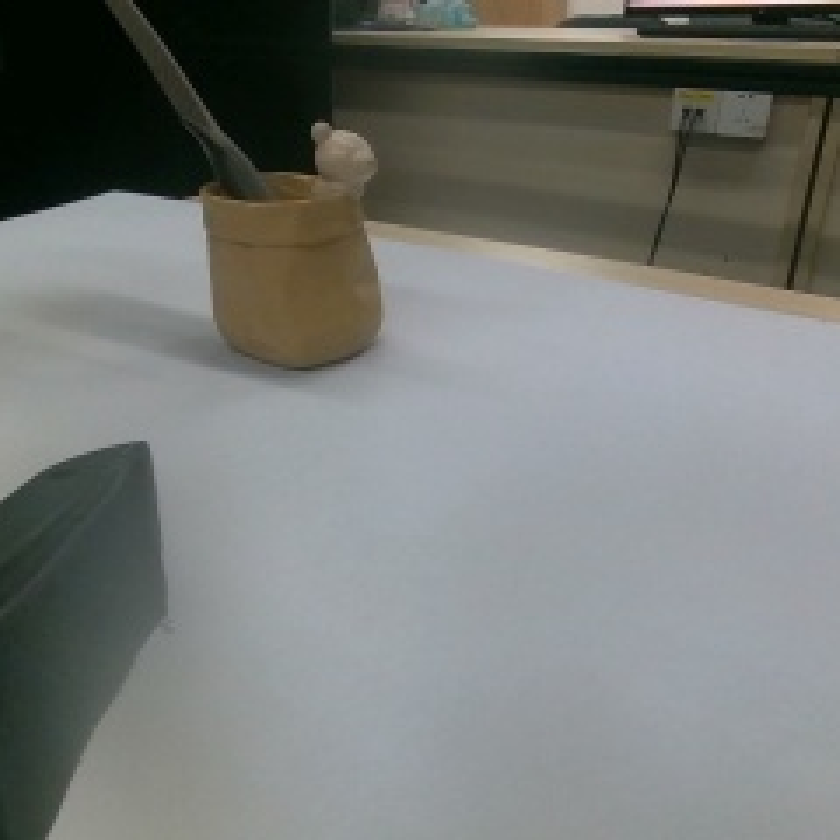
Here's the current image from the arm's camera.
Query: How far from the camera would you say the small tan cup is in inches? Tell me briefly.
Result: 13.5in or so.
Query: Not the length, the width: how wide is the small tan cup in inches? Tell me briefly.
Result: The small tan cup: about 3.1in.
